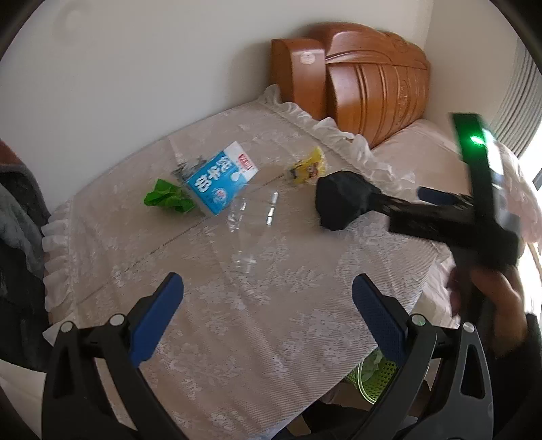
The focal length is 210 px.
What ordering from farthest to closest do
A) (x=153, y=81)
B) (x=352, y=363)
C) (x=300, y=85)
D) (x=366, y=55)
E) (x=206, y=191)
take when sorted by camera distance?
(x=366, y=55), (x=300, y=85), (x=153, y=81), (x=206, y=191), (x=352, y=363)

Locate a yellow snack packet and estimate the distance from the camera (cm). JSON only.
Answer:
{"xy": [307, 168], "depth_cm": 33.2}

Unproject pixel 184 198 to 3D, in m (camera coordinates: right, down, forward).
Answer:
(-0.123, -0.032, 0.293)

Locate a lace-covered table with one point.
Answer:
(237, 305)

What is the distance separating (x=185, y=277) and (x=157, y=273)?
4.7 cm

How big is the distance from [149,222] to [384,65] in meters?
0.991

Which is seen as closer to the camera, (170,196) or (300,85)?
(170,196)

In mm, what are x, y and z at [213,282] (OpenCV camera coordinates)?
(-71, 81, 261)

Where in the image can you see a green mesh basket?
[376,379]

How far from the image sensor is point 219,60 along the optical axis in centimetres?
39.4

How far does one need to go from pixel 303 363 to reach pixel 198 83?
586 mm

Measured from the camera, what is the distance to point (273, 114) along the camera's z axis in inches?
19.03

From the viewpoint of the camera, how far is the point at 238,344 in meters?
0.217

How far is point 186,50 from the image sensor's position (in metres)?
0.327

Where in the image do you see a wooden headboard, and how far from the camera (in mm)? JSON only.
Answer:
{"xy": [366, 78], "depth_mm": 561}

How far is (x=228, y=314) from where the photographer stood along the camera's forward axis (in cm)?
23.7

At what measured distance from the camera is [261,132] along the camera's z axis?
43.6 centimetres

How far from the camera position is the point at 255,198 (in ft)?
1.099

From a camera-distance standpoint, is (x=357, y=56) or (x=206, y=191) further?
(x=357, y=56)

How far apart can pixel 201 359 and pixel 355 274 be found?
0.757 feet

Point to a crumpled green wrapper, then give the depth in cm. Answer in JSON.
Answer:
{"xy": [168, 198], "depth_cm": 29.8}

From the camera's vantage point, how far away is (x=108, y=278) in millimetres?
254

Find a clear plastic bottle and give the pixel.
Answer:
[252,223]
